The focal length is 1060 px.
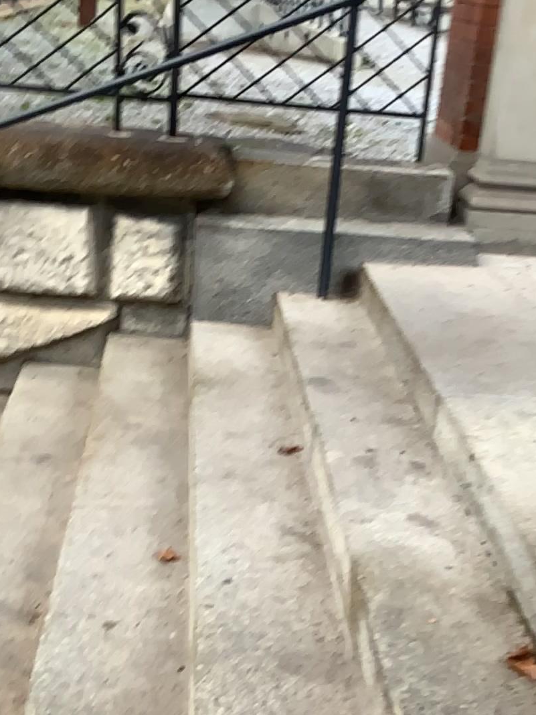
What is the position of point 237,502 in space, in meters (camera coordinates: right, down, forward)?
(-0.08, 0.37, 2.73)

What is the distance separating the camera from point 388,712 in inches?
71.3

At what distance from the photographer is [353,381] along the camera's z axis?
3.21 metres

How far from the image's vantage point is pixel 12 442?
3705mm

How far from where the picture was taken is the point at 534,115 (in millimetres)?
4315

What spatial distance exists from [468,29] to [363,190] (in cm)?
82

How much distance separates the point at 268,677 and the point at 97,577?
69cm

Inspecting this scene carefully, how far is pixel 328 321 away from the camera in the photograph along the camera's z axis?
3727 mm

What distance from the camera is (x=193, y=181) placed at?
4.08 m

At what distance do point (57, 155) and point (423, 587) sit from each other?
2574 mm

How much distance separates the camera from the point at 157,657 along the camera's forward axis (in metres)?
2.30

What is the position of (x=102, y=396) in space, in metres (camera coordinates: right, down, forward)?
(-0.59, 0.14, 3.79)

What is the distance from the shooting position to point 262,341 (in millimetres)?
3927

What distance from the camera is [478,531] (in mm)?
2382

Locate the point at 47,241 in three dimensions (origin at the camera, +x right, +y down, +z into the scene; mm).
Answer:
(-870, -458, 4245)
